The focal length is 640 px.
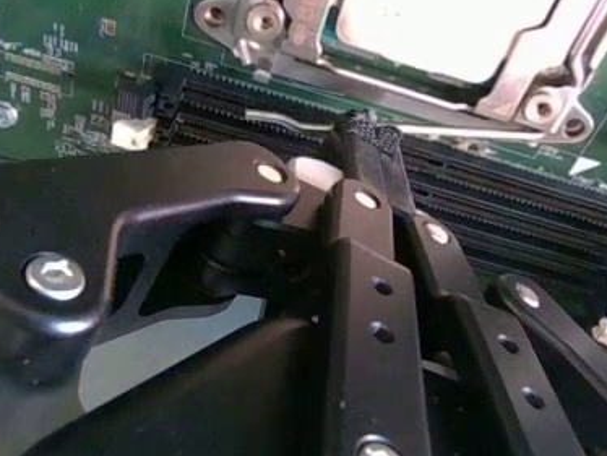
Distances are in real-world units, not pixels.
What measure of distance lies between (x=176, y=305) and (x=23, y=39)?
0.094 metres

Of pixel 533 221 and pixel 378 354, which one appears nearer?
pixel 378 354

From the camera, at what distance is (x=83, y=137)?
18.1 centimetres

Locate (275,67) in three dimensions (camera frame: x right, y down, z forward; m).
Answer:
(-0.007, -0.040, 0.157)

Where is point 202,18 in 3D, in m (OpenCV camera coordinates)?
(-0.024, -0.050, 0.152)

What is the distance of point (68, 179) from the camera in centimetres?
8.8

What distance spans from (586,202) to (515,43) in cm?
5.4

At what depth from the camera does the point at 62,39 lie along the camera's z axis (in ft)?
0.529

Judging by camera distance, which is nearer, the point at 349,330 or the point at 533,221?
the point at 349,330

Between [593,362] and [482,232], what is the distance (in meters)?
0.080

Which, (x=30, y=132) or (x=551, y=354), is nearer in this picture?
(x=551, y=354)

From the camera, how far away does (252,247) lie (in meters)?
0.111

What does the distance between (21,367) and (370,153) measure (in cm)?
8.8

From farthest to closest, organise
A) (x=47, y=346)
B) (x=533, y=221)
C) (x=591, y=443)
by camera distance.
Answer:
1. (x=533, y=221)
2. (x=591, y=443)
3. (x=47, y=346)

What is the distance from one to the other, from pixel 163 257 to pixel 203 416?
1.39 inches

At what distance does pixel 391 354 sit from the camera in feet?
0.267

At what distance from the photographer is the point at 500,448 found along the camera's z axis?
3.11 inches

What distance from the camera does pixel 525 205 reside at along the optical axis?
176 millimetres

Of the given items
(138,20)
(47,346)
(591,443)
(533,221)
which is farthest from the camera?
(533,221)

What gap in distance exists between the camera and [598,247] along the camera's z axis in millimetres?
182

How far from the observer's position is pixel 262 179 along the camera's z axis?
110mm

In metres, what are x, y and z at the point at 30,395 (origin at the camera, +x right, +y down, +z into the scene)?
(-0.030, 0.018, 0.071)

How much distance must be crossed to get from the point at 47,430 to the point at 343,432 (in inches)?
1.21
